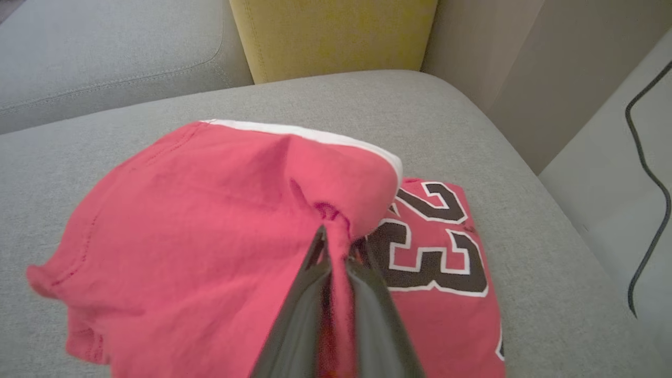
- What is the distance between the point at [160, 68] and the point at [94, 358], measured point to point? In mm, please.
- 446 millimetres
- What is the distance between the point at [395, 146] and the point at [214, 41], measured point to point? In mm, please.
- 390 millimetres
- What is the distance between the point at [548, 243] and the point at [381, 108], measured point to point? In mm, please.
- 185 millimetres
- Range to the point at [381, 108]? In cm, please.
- 26.2 centimetres
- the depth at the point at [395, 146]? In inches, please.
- 9.2 inches
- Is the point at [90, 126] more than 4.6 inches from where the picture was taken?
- Yes
